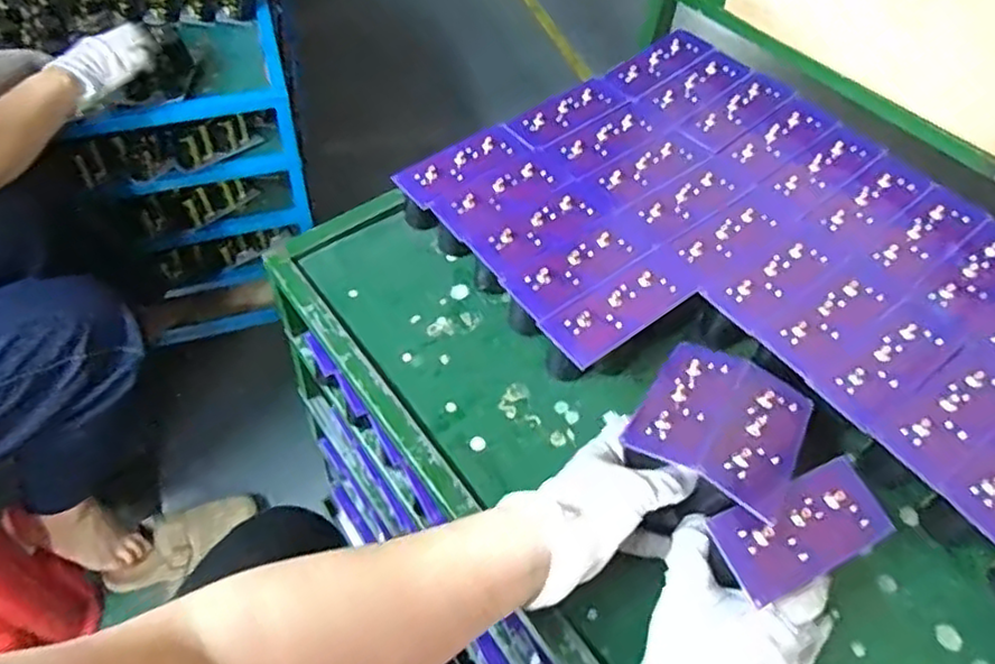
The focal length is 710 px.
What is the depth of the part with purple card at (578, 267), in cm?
63.4
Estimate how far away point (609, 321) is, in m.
0.58
